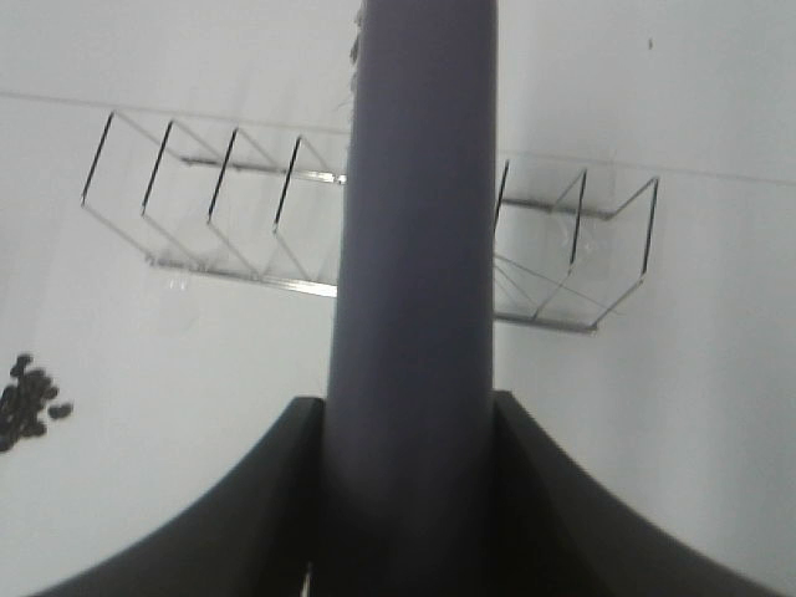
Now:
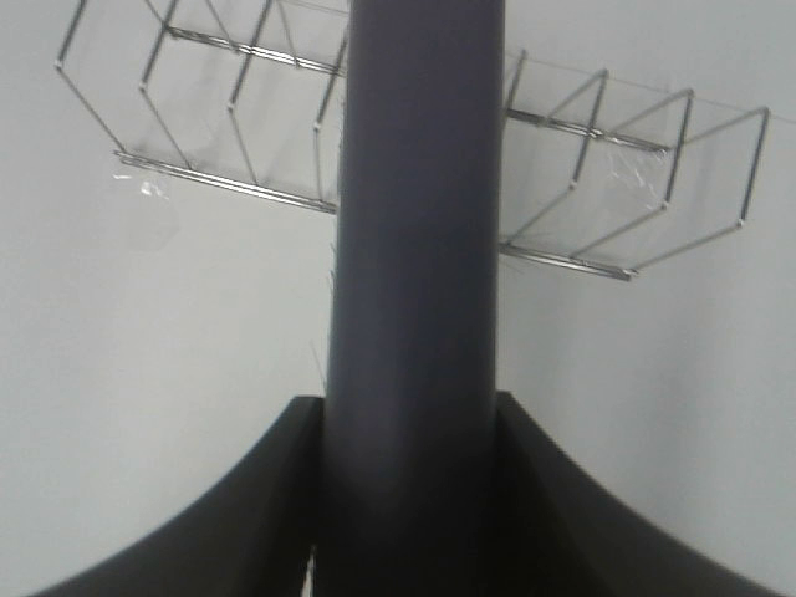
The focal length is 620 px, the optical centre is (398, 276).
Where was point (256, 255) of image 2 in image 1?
[260, 334]
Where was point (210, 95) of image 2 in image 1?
[221, 205]
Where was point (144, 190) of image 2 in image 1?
[171, 286]
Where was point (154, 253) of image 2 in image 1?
[178, 338]
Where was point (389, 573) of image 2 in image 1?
moved
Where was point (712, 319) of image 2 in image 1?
[678, 365]
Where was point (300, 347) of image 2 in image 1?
hidden
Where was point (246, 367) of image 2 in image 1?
[254, 431]
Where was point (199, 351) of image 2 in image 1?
[215, 419]
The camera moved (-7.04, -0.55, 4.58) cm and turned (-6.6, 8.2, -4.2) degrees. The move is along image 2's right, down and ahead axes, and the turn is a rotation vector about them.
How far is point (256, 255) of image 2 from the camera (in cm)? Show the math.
In image 1: (260, 334)
Lens distortion: small
Without the rotation = (260, 334) rotated by (6.6, -8.2, 4.2) degrees = (162, 249)
Parallax in x = 162 - 256 = -94 px
Pixels from centre = 162 - 398 = -236 px
Depth = (focal length * move right - pixels from centre * move ahead) / parallax = (620 * (-7.04) - (-236) * 4.58) / (-94) = (-4364.8 - (-1080.88)) / (-94) = -3283.92 / (-94) = 34.9 cm
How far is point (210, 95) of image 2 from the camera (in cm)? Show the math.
In image 1: (221, 205)
Lens distortion: small
Without the rotation = (221, 205) rotated by (6.6, -8.2, 4.2) degrees = (124, 108)
Parallax in x = 124 - 210 = -86 px
Pixels from centre = 124 - 398 = -274 px
Depth = (focal length * move right - pixels from centre * move ahead) / parallax = (620 * (-7.04) - (-274) * 4.58) / (-86) = (-4364.8 - (-1254.92)) / (-86) = -3109.88 / (-86) = 36.2 cm
